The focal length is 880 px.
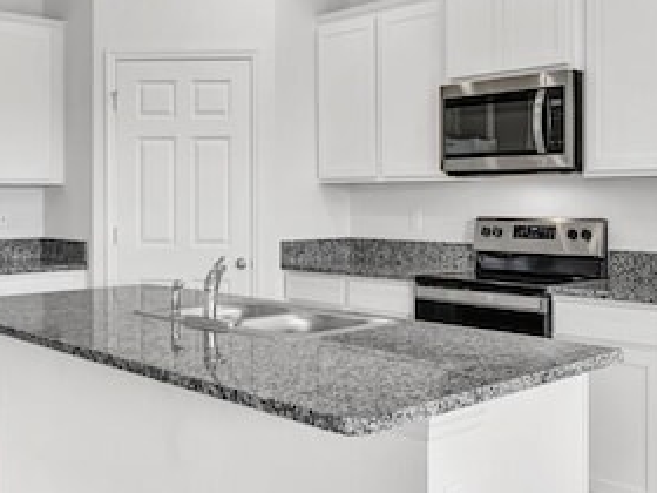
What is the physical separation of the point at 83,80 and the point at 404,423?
147 inches

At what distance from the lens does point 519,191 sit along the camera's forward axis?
175 inches

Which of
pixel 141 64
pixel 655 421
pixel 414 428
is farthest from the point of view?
pixel 141 64

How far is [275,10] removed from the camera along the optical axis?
4770mm

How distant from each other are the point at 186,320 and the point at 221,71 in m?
2.44

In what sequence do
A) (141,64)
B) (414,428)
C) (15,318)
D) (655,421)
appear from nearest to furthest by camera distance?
(414,428) < (15,318) < (655,421) < (141,64)

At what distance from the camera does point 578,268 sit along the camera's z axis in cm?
418

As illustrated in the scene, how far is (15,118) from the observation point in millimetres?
4774

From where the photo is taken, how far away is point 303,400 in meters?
1.62

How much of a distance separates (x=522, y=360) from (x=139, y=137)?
127 inches

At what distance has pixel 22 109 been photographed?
480 cm

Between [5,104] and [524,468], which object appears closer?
[524,468]

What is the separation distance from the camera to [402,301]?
14.3 feet

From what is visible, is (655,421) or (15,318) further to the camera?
(655,421)

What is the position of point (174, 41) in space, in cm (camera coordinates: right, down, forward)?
(-85, -113, 475)

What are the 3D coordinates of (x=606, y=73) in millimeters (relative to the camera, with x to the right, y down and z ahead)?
(1148, -723, 3741)

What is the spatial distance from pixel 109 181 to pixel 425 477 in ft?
11.1

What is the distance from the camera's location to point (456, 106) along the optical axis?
4.26m

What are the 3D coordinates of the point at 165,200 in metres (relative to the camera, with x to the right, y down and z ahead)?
(-0.90, -0.25, 4.77)

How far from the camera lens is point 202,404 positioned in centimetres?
226

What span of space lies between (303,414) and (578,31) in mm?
2764

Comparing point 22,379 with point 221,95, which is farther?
point 221,95

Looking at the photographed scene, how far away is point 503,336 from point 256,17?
297cm
